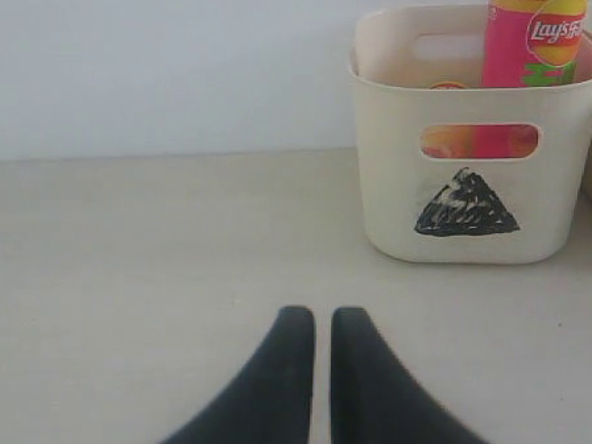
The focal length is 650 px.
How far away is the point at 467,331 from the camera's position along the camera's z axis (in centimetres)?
41.8

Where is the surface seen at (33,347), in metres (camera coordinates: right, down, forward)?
(-0.174, 0.083, 0.449)

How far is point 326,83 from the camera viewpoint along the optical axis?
2.183ft

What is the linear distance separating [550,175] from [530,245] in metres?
0.058

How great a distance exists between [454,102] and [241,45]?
31.0cm

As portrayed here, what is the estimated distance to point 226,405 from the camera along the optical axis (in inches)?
3.17

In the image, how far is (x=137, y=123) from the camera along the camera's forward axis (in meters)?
0.696

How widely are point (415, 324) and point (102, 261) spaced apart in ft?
0.852

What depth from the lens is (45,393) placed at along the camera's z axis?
40.9cm

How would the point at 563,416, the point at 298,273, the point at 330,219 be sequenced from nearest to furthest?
the point at 563,416
the point at 298,273
the point at 330,219

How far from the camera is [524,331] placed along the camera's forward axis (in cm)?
41.2

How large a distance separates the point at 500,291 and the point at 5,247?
40.7 cm

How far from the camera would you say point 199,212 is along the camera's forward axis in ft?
1.944

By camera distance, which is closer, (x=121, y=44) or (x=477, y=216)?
(x=477, y=216)

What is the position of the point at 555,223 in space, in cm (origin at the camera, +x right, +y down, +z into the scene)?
(18.4, 0.1, 45.3)

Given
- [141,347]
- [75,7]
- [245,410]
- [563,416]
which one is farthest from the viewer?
[75,7]

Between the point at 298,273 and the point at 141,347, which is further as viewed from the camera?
the point at 298,273

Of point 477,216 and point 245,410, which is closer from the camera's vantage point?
point 245,410

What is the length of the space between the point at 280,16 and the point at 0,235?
0.325 metres

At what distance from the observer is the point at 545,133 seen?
40.6 centimetres

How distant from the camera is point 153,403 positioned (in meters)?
0.392

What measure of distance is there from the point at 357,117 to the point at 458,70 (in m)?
0.250

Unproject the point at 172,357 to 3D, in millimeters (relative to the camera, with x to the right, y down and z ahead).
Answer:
(-79, 87, 425)
